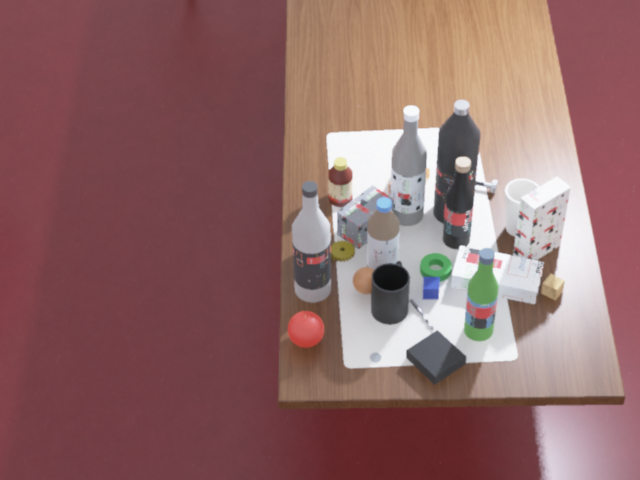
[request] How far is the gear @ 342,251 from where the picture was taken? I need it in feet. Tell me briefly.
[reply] Close to 9.2 feet.
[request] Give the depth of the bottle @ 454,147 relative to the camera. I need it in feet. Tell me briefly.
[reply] Roughly 8.8 feet.
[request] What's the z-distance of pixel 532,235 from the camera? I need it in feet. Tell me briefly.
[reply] About 8.9 feet.
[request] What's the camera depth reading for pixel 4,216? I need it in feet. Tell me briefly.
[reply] Looks like 12.3 feet.
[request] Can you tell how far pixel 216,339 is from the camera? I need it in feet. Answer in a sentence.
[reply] Pixel 216,339 sits about 11.3 feet away.
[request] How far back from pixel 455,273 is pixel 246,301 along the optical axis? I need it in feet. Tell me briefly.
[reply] About 2.7 feet.
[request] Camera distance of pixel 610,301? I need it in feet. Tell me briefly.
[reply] Somewhere near 11.5 feet.
